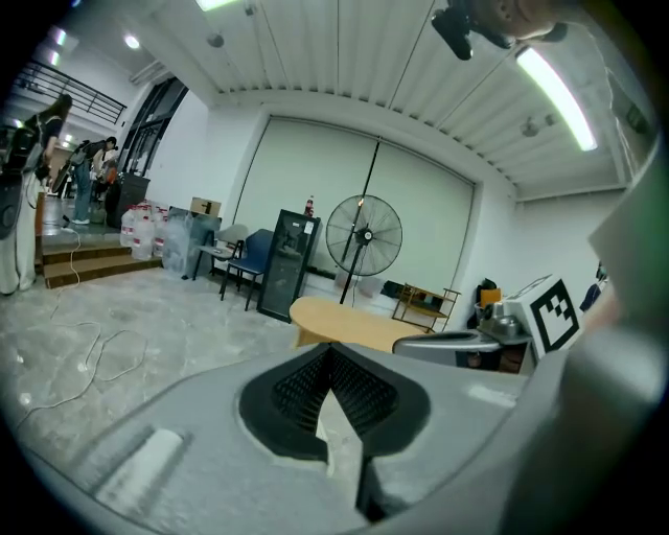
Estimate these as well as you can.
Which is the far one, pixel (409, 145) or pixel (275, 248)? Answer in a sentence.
Of pixel (409, 145) and pixel (275, 248), the one farther from the camera is pixel (409, 145).
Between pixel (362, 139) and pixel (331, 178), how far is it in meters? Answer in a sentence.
Going straight from pixel (331, 178) to pixel (362, 139) covers 0.79 meters.
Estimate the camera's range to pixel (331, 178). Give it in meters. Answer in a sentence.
The distance from the camera to pixel (331, 178) is 2.02 meters.
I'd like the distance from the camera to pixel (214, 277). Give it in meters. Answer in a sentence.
The camera sees pixel (214, 277) at a depth of 1.90 meters.
